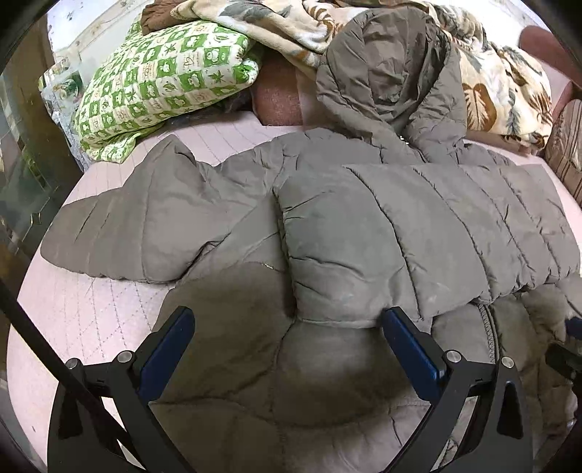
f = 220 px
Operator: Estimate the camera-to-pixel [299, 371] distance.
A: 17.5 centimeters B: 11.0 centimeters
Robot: B
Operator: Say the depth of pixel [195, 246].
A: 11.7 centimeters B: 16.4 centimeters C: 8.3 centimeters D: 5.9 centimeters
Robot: B
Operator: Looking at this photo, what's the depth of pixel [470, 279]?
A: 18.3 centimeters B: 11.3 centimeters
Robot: B
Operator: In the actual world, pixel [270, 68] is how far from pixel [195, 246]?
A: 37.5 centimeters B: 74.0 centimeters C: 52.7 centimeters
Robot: A
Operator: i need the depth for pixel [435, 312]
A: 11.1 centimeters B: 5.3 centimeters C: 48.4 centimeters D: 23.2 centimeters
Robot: A
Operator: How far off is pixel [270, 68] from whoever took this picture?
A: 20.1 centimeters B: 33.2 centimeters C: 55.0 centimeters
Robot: B
